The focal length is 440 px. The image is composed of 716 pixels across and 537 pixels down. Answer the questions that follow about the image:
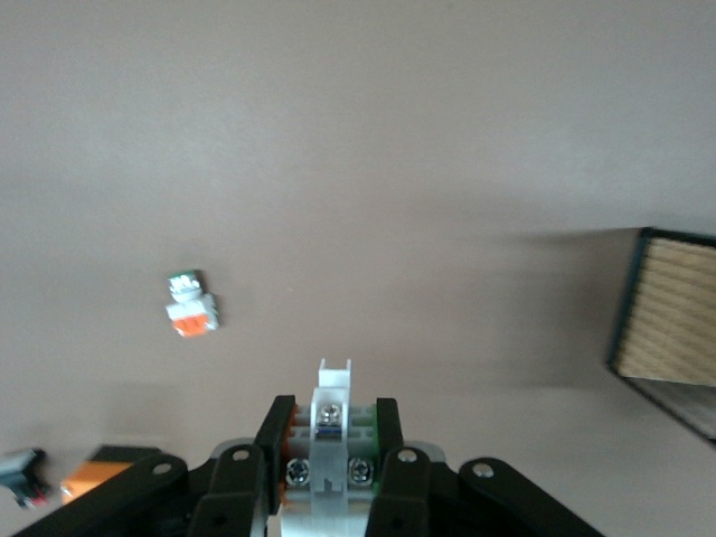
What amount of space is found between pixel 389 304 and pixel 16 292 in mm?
395

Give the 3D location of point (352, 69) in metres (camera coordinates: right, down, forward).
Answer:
(-0.008, -0.193, 0.409)

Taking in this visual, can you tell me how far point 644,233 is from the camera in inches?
17.33

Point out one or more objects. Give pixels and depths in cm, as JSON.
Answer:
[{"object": "terminal block", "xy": [332, 430], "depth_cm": 12.6}, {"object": "black button", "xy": [22, 471], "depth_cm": 47.2}]

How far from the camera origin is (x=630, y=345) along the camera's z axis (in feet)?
1.477

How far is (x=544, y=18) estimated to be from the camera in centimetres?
40.0

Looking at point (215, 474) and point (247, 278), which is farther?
point (247, 278)

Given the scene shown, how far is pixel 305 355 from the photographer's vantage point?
1.550ft

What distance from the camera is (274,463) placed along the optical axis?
126 millimetres

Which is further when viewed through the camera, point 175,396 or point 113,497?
point 175,396

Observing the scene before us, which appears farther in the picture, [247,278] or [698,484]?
[698,484]

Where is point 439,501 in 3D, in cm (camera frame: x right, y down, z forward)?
(1.9, 5.7, 10.7)

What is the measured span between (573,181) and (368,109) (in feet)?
0.712

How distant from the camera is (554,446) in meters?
0.499

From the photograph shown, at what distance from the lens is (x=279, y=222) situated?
0.440 m

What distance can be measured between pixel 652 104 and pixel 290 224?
14.70 inches

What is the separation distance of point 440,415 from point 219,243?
12.06 inches

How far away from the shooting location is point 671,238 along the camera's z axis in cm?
40.8
